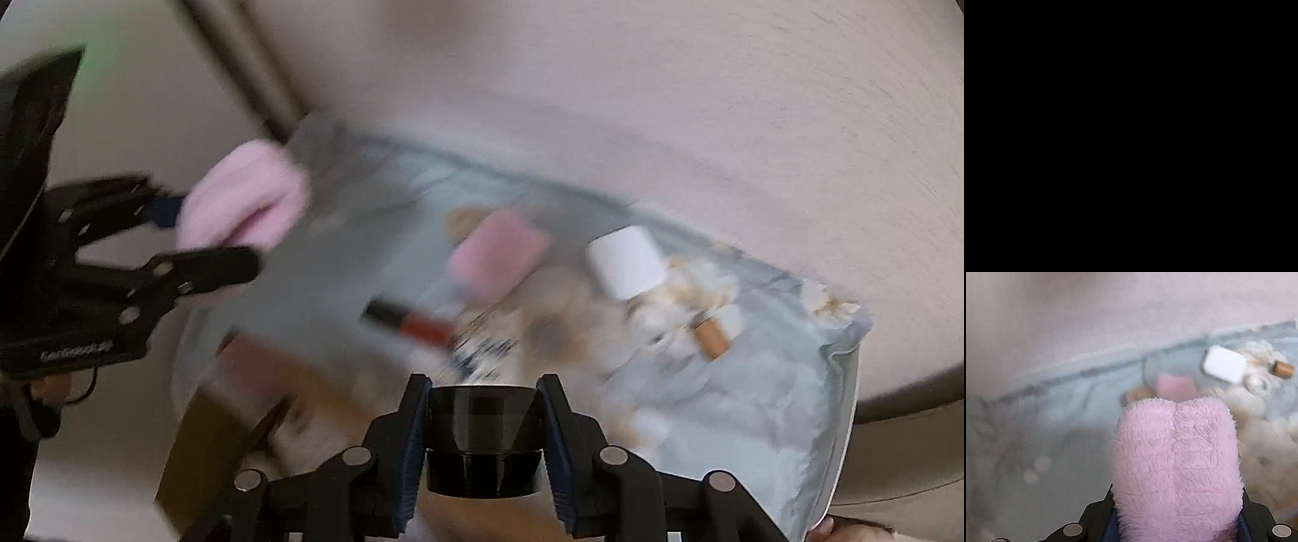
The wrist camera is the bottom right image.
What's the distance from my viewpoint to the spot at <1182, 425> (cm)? Roughly 9.5 centimetres from the viewpoint.
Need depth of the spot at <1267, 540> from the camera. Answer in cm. It's about 6.5 centimetres away.
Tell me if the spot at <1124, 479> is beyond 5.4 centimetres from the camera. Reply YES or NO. YES
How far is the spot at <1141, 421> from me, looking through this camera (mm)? Maybe 97 millimetres.
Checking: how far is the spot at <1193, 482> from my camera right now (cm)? Looks like 8.7 centimetres.
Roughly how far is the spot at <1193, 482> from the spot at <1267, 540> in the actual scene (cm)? About 3.3 centimetres apart.
